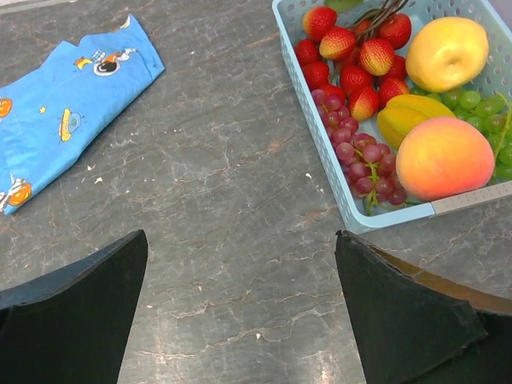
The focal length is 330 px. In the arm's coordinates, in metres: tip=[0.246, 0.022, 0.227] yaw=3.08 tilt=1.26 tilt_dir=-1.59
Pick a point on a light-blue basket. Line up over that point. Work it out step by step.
Light-blue basket: at (427, 6)
Spot straight below the gripper: (274, 287)
Offset right in the picture ≈ 0.211 m
Offset up in the picture ≈ 0.339 m
Picture right, in the arm's axes = (cos(yaw), sin(yaw)) = (cos(3.08), sin(3.08)) = (-0.998, 0.062)
Picture up, in the arm's axes = (-sin(yaw), cos(yaw)) = (-0.062, -0.998)
Move = offset right × picture right + offset up × picture up = 0.211 × (-0.998, 0.062) + 0.339 × (-0.062, -0.998) = (-0.232, -0.325) m
Target = tip + move = (0.246, 0.022) + (-0.232, -0.325) = (0.014, -0.303) m
Distance to move = √((-0.232)² + (-0.325)²) = 0.399 m
Lined up before the move (within 0.02 m)? 0.399 ≥ 0.02, so no
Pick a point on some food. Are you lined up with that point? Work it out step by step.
Food: at (447, 53)
Spot straight below the gripper: (274, 287)
Offset right in the picture ≈ 0.185 m
Offset up in the picture ≈ 0.209 m
Picture right, in the arm's axes = (cos(yaw), sin(yaw)) = (cos(3.08), sin(3.08)) = (-0.998, 0.062)
Picture up, in the arm's axes = (-sin(yaw), cos(yaw)) = (-0.062, -0.998)
Move = offset right × picture right + offset up × picture up = 0.185 × (-0.998, 0.062) + 0.209 × (-0.062, -0.998) = (-0.198, -0.197) m
Target = tip + move = (0.246, 0.022) + (-0.198, -0.197) = (0.048, -0.175) m
Distance to move = √((-0.198)² + (-0.197)²) = 0.279 m
Lined up (within 0.02 m)? 0.279 ≥ 0.02, so no
